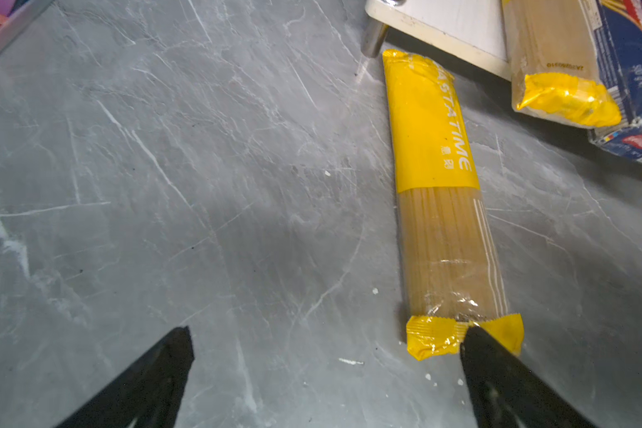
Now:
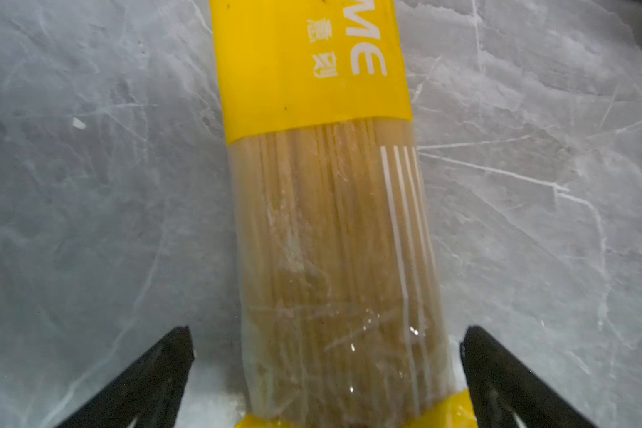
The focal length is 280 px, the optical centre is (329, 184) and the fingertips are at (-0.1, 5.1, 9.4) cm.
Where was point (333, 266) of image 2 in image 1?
[456, 244]
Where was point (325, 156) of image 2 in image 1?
[450, 199]
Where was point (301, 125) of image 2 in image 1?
[439, 186]
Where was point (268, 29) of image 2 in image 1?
[427, 147]
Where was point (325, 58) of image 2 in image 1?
[448, 161]
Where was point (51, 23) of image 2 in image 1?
[317, 129]
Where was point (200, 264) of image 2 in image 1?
[379, 247]
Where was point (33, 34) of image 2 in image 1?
[310, 133]
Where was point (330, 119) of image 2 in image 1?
[451, 185]
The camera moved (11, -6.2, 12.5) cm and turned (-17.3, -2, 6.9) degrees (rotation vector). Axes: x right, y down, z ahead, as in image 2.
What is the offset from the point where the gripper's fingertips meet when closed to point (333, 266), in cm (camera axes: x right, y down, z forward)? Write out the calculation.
Match in image 1: (456, 244)
Lens distortion: small
With the camera's turn undone = (456, 244) rotated by (17.3, 2, -6.9) degrees = (468, 143)
Shift in x = 468 - 333 = 135 px
Pixels from centre = 468 - 329 = 139 px
Depth = (focal length × move right - pixels from centre × move ahead) / shift = (280 × 11 - 139 × 12.5) / 135 = (3080 - 1737.5) / 135 = 1342.5 / 135 = 9.9 cm
Right of the camera ≈ 0.1 cm
Down from the camera ≈ 2.7 cm
Offset = (right, down, depth) - fingertips = (0.1, 2.7, 9.9) - (-0.1, 5.1, 9.4) = (0.2, -2.4, 0.5) cm
Is that point where the fingertips would close? no
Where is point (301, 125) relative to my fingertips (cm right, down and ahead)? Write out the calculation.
Match in image 1: (439, 186)
Lens distortion: small
With the camera's turn undone = (439, 186) rotated by (17.3, 2, -6.9) degrees = (451, 83)
Shift in x = 451 - 301 = 150 px
Pixels from centre = 451 - 329 = 122 px
Depth = (focal length × move right - pixels from centre × move ahead) / shift = (280 × 11 - 122 × 12.5) / 150 = (3080 - 1525) / 150 = 1555 / 150 = 10.4 cm
Right of the camera ≈ -1.1 cm
Down from the camera ≈ -2.0 cm
Offset = (right, down, depth) - fingertips = (-1.1, -2.0, 10.4) - (-0.1, 5.1, 9.4) = (-1.0, -7.1, 1.0) cm
Is that point where the fingertips would close? no
